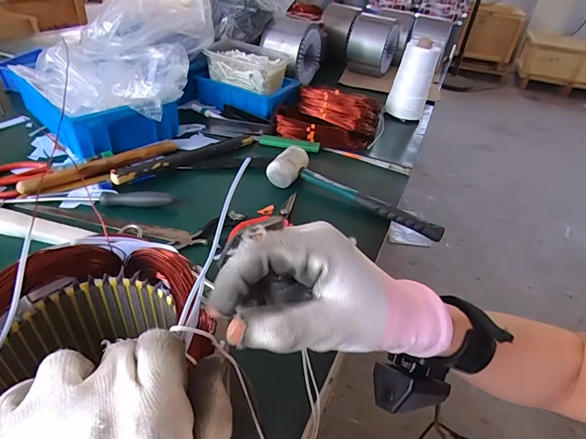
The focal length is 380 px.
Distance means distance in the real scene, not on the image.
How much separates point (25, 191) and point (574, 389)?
2.206 ft

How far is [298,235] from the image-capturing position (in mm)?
206

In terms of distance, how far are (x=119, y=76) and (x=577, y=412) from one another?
0.797m

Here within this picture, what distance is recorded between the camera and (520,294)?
1540mm

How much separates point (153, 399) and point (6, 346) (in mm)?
135

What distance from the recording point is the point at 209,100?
79.9cm

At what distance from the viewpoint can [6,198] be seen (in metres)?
0.533

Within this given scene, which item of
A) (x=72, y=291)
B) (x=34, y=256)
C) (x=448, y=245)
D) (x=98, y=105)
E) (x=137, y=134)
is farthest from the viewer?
(x=448, y=245)

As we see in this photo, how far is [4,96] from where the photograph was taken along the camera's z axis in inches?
31.35

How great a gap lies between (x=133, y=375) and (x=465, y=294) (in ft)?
5.189

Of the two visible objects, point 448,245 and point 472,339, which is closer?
point 472,339

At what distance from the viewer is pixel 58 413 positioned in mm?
150

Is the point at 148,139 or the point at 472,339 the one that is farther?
the point at 148,139

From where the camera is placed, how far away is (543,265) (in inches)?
64.89

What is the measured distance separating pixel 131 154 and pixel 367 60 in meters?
0.735

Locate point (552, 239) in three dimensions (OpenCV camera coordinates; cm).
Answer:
(122.5, 9.2, 178.8)

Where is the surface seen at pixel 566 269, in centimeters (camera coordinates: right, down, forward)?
(119.8, 22.1, 165.9)

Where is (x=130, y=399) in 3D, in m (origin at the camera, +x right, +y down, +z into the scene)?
(-0.067, 0.074, 0.155)

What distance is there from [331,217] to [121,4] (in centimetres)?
52.9

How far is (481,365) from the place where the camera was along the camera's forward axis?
27.4cm

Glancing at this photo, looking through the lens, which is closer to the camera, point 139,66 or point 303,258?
point 303,258

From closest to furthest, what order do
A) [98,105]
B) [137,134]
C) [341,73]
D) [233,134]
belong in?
[98,105] → [137,134] → [233,134] → [341,73]

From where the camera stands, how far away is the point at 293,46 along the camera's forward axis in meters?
0.859
